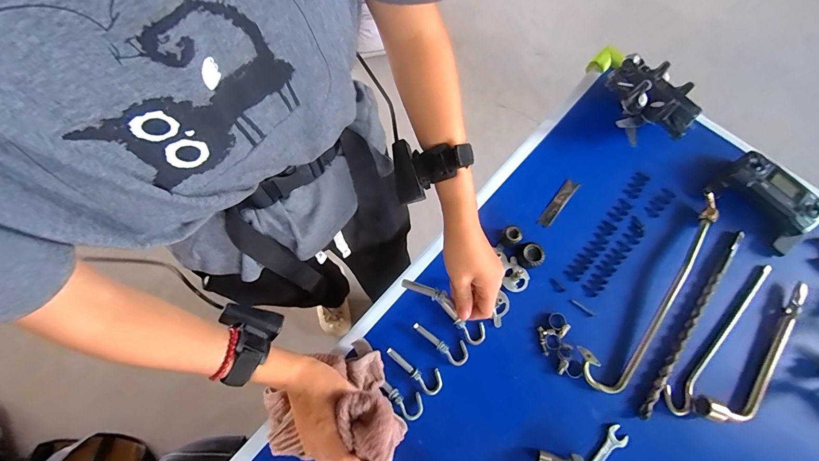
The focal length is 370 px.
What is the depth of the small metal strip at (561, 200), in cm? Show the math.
Edge pixels: (573, 181), (541, 225)
Real span ≈ 9.0 cm
Apparent span = √((573 - 541)² + (225 - 181)²) = 54 px
Depth = focal length × real span / apparent span = 370 × 9.0 / 54 = 61.7 cm
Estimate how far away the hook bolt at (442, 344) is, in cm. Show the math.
Edge pixels: (416, 322), (462, 366)
Real span ≈ 8.8 cm
Apparent span = √((462 - 416)² + (366 - 322)²) = 64 px
Depth = focal length × real span / apparent span = 370 × 8.8 / 64 = 50.9 cm
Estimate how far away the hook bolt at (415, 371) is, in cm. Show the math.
Edge pixels: (390, 347), (435, 395)
Real span ≈ 9.0 cm
Apparent span = √((435 - 390)² + (395 - 347)²) = 66 px
Depth = focal length × real span / apparent span = 370 × 9.0 / 66 = 50.5 cm
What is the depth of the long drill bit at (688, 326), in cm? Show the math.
Edge pixels: (739, 231), (641, 418)
Real span ≈ 31.0 cm
Apparent span = √((739 - 641)² + (418 - 231)²) = 211 px
Depth = focal length × real span / apparent span = 370 × 31.0 / 211 = 54.4 cm
